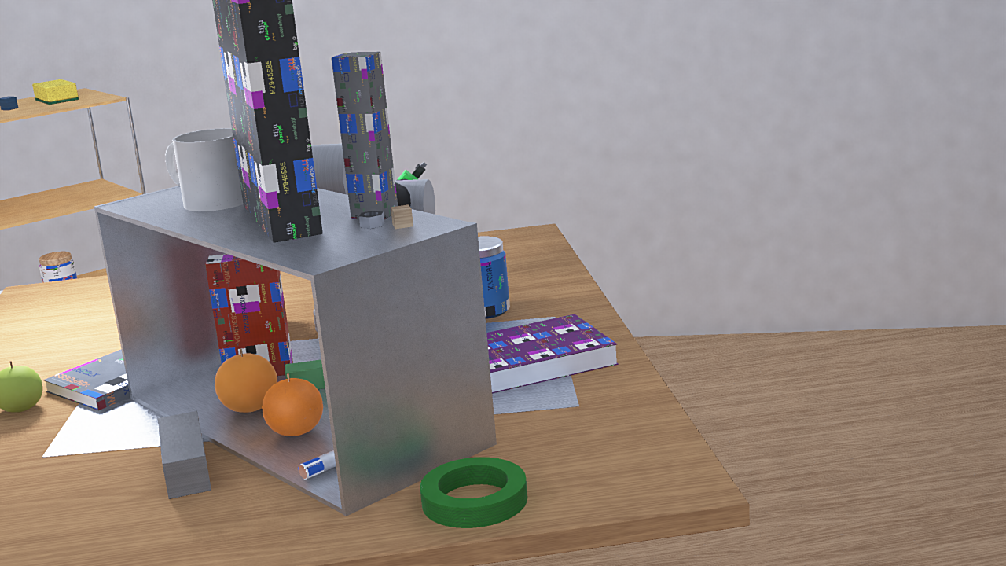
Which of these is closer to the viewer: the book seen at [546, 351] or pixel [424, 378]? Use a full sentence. Between pixel [424, 378] and the book seen at [546, 351], the nearer to the camera turns out to be pixel [424, 378].
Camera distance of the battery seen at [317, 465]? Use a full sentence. The battery seen at [317, 465] sits 1.39 m from the camera.
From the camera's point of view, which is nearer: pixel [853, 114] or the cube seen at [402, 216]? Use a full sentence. Checking pixel [853, 114] against the cube seen at [402, 216], the one with less depth is the cube seen at [402, 216].
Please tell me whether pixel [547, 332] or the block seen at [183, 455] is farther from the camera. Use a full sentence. In this photo, of pixel [547, 332] and the block seen at [183, 455], the more distant one is pixel [547, 332].
